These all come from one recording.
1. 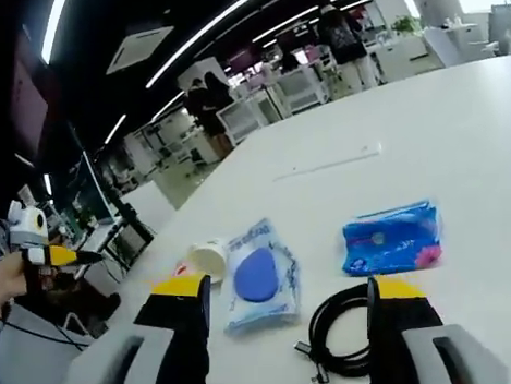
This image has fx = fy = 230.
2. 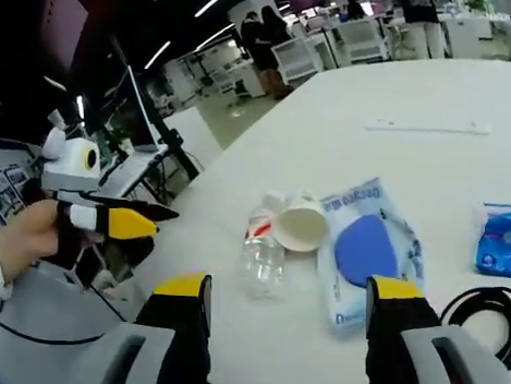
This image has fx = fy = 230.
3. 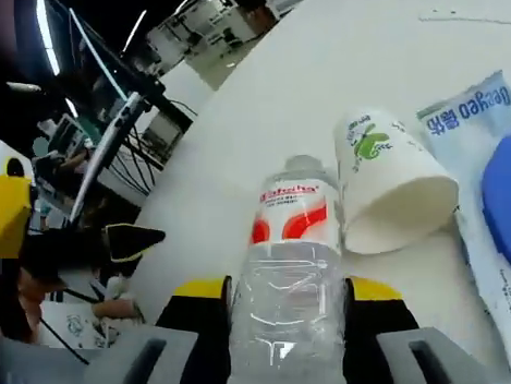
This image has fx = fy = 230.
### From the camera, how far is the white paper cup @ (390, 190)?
8.7 cm

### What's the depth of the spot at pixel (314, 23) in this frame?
41.6 cm

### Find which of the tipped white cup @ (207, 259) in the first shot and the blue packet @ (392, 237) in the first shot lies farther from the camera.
the tipped white cup

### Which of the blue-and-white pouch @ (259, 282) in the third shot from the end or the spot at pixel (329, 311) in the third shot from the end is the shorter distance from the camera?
the spot at pixel (329, 311) in the third shot from the end

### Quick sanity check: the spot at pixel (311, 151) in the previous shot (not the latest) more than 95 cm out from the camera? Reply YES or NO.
NO

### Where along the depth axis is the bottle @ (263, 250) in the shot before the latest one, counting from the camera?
30.2 cm

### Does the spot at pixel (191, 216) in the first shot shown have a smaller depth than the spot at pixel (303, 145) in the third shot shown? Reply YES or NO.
NO

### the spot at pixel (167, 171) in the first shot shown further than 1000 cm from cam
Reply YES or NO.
NO

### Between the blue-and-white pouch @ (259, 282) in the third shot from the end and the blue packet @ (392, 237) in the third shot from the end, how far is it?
20.4 cm

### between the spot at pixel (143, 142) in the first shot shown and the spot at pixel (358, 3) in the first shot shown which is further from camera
the spot at pixel (143, 142) in the first shot shown

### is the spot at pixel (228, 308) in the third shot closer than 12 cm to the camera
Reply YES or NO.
YES

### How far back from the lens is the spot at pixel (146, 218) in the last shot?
40.8 cm

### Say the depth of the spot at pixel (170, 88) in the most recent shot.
172.2 cm

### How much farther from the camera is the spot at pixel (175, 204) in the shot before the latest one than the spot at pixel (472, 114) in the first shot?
30.5 cm

